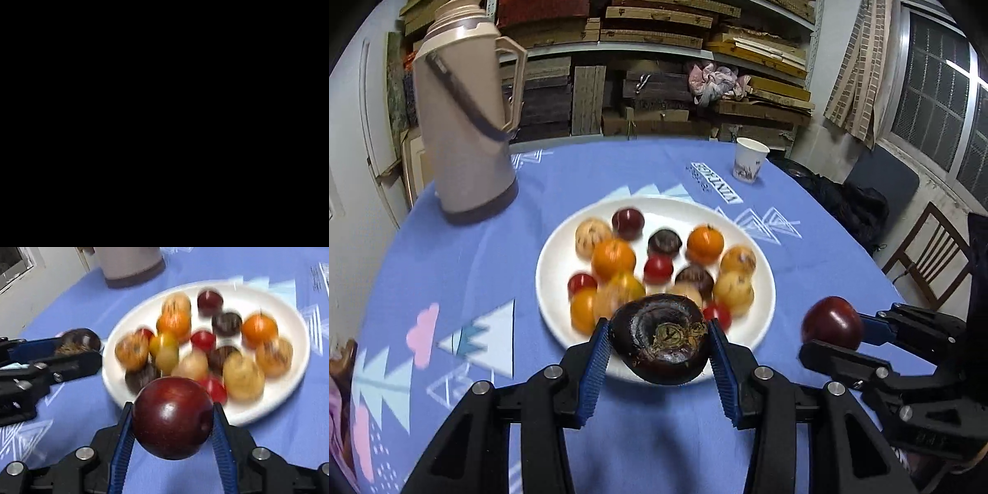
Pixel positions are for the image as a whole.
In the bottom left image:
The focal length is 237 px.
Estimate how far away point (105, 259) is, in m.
0.507
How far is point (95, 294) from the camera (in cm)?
54.9
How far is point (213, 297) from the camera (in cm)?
33.3
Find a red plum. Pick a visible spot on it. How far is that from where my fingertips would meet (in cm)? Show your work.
Where the fingertips would meet: pixel (173, 416), depth ≈ 12.9 cm
Red plum: pixel (172, 417), depth ≈ 10.2 cm
Forward = object depth - fingertip depth = 10.2 - 12.9 = -2.7 cm
Right of the fingertips ≈ -0.1 cm
Down from the fingertips ≈ -0.7 cm
Distance = √(forward² + right² + down²) = √((-2.7)² + (-0.1)² + (-0.7)²) = 2.8 cm
